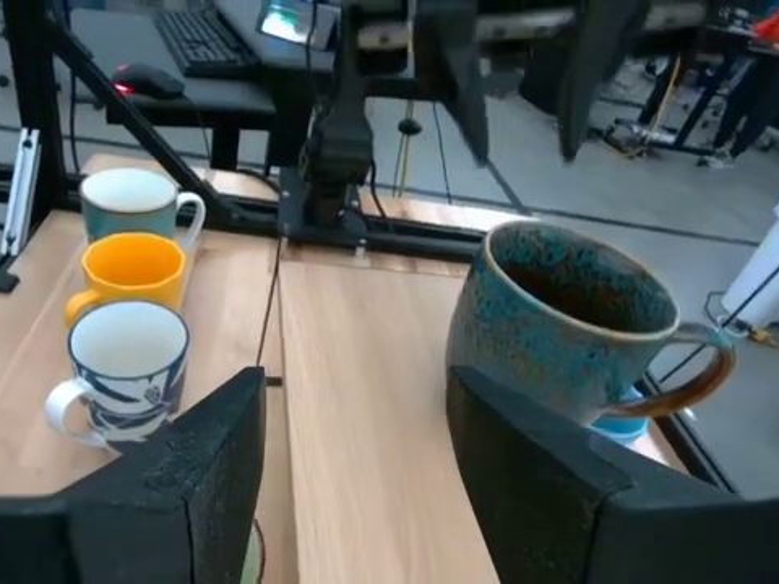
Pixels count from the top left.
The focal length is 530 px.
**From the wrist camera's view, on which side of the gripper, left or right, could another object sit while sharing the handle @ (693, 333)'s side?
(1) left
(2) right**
(2)

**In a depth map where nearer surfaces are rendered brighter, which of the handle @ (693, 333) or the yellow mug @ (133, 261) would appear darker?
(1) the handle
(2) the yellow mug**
(2)

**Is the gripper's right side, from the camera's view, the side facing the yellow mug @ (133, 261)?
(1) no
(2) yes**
(1)

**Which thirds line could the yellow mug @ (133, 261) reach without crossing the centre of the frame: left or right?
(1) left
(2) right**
(1)

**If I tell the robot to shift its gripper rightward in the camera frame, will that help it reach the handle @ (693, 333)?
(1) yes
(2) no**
(1)

